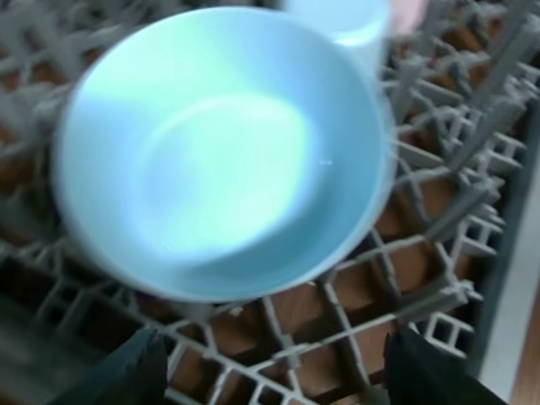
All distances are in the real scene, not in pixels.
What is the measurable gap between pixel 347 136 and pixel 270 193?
0.135 ft

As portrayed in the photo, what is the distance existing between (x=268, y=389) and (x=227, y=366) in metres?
0.03

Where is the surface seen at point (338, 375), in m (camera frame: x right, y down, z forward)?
(0.040, 0.102, 0.249)

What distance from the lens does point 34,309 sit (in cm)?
25.7

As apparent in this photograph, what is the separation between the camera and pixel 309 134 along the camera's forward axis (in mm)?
191

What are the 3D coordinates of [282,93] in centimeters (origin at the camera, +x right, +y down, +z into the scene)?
(0.6, -4.9, 19.1)

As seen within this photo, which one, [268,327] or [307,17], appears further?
[268,327]

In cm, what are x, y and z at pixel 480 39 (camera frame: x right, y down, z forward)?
(16.6, -12.8, 33.0)

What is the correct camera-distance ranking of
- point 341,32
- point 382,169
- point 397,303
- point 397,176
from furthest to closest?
point 397,176 → point 397,303 → point 341,32 → point 382,169

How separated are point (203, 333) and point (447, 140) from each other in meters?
0.20

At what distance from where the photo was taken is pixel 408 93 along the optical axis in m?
0.25

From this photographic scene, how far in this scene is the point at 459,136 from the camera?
29.6cm

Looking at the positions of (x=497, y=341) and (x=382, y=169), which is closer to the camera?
(x=382, y=169)

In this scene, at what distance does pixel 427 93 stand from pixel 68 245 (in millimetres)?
265

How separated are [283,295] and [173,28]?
0.16 metres

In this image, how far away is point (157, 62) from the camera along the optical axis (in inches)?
6.93

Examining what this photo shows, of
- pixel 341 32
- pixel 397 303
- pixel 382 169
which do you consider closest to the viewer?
pixel 382 169

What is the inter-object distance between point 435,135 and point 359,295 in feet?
0.40

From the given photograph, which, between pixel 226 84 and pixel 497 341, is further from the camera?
pixel 497 341

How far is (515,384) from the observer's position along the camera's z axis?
24.8 centimetres

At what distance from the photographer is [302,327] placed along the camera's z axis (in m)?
0.26

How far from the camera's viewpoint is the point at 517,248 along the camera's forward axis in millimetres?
248

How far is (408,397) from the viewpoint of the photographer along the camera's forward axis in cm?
8.2
